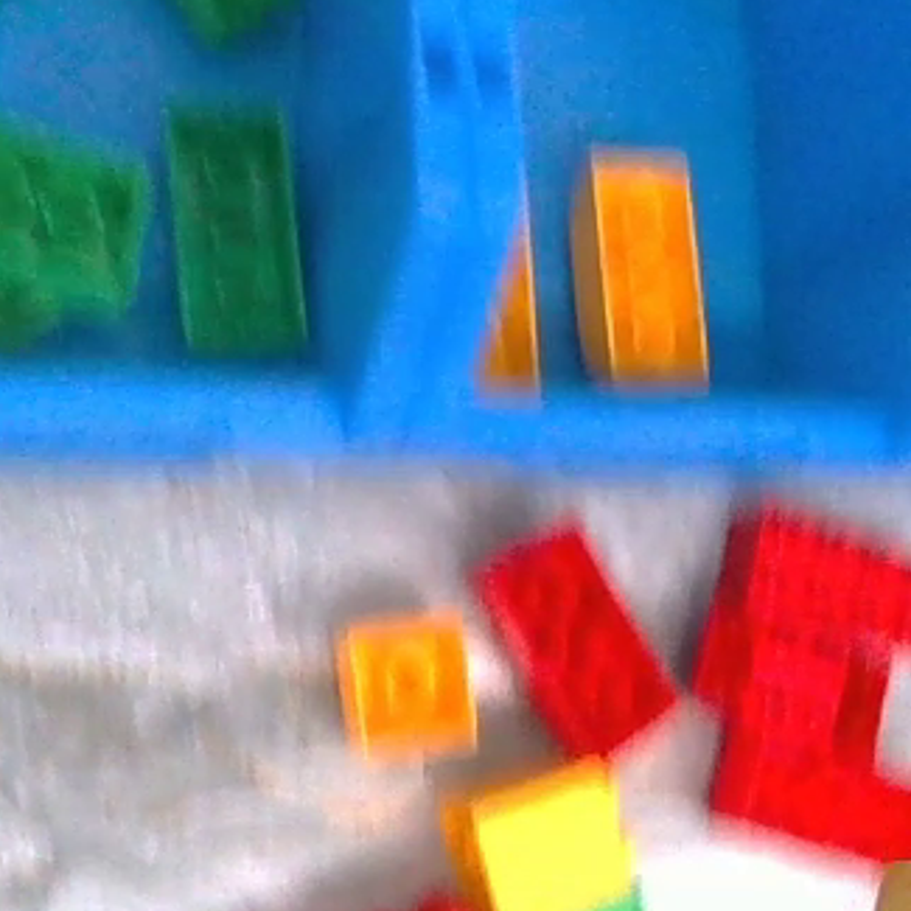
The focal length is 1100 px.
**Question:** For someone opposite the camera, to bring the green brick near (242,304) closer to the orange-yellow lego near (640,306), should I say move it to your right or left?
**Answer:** left

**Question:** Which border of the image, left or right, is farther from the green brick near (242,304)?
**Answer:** right

